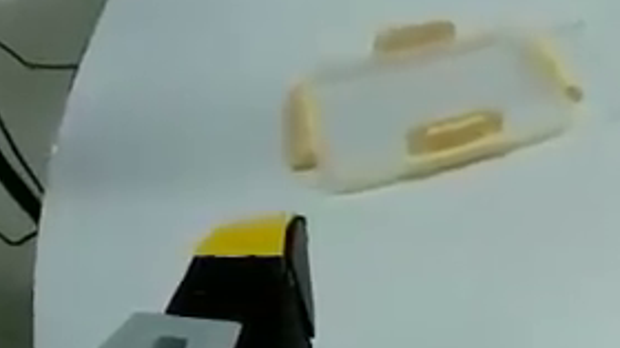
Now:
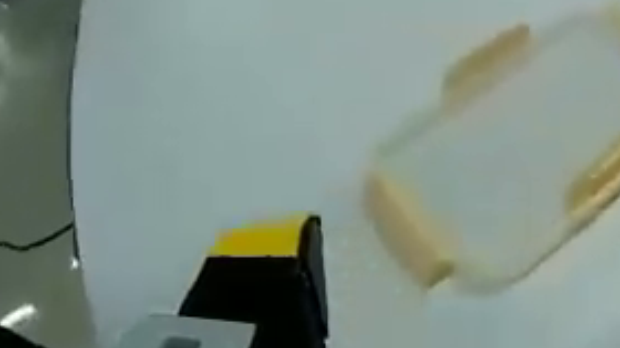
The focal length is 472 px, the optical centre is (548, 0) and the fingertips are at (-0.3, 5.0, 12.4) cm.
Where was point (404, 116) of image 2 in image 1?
[341, 59]
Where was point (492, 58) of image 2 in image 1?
[421, 41]
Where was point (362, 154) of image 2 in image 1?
[299, 74]
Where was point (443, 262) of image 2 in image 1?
[313, 160]
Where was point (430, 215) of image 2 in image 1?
[322, 130]
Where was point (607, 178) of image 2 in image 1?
[449, 142]
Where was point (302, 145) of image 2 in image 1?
[264, 59]
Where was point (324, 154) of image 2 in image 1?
[276, 69]
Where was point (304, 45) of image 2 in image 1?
out of view
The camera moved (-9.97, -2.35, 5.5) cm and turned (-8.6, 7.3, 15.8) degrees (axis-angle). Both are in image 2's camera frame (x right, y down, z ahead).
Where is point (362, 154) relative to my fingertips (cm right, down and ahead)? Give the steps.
Same point in image 1: (299, 74)
Lens distortion: too large to triangulate
Estimated depth ≈ 24.4 cm
Right of the camera ≈ -10.6 cm
Down from the camera ≈ 8.8 cm
From the fingertips = (right, down, depth) - fingertips = (-10.6, 8.8, 24.4) - (-0.3, 5.0, 12.4) = (-10.3, 3.8, 12.0) cm
Between the fingers? no
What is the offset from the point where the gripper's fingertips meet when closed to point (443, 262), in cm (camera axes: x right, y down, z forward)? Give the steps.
Same point in image 1: (313, 160)
Lens distortion: too large to triangulate
Estimated depth ≈ 19.7 cm
Right of the camera ≈ -5.0 cm
Down from the camera ≈ 12.6 cm
From the fingertips = (right, down, depth) - fingertips = (-5.0, 12.6, 19.7) - (-0.3, 5.0, 12.4) = (-4.7, 7.6, 7.3) cm
Between the fingers? no
